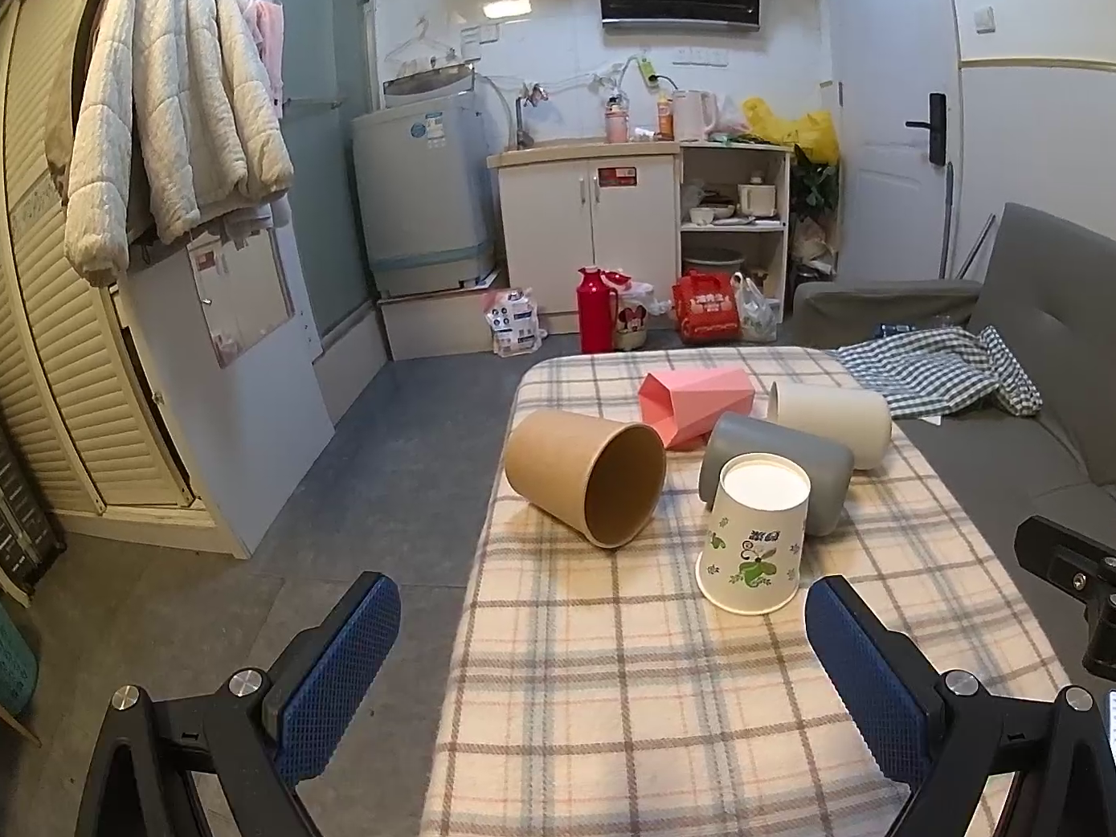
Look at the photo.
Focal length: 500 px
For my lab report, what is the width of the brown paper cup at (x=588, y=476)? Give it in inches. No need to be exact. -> About 3in
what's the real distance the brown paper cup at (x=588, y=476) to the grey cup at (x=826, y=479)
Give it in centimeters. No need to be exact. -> About 16cm
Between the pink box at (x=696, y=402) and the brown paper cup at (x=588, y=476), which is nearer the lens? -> The brown paper cup
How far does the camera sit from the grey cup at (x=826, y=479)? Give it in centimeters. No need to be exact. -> About 31cm
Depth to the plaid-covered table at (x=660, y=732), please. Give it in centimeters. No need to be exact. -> About 23cm
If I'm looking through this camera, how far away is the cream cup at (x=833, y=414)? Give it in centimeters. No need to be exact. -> About 37cm
